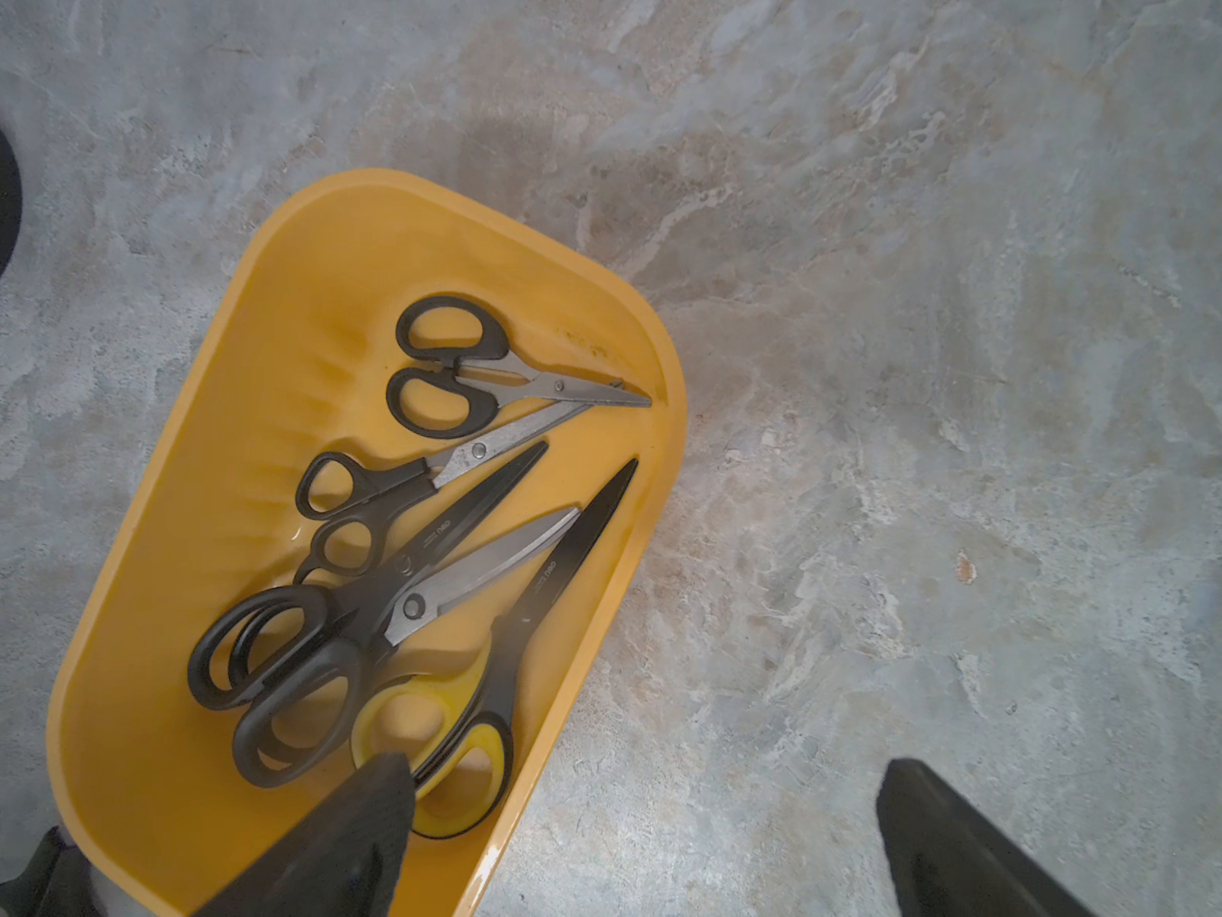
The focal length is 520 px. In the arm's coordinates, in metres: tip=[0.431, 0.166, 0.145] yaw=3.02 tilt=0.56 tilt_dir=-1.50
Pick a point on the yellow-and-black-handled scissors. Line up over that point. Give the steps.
Yellow-and-black-handled scissors: at (474, 695)
Going straight down, the gripper lands at: (684, 632)
Offset right in the picture ≈ -0.090 m
Offset up in the picture ≈ -0.025 m
Picture right, in the arm's axes = (cos(yaw), sin(yaw)) = (cos(3.02), sin(3.02)) = (-0.993, 0.121)
Picture up, in the arm's axes = (-sin(yaw), cos(yaw)) = (-0.121, -0.993)
Move = offset right × picture right + offset up × picture up = -0.090 × (-0.993, 0.121) + (-0.025) × (-0.121, -0.993) = (0.092, 0.014) m
New position = tip + move = (0.431, 0.166) + (0.092, 0.014) = (0.523, 0.180) m
Length of the move = √(0.092² + 0.014²) = 0.093 m
Already lined up (within 0.02 m)? 0.093 ≥ 0.02, so no
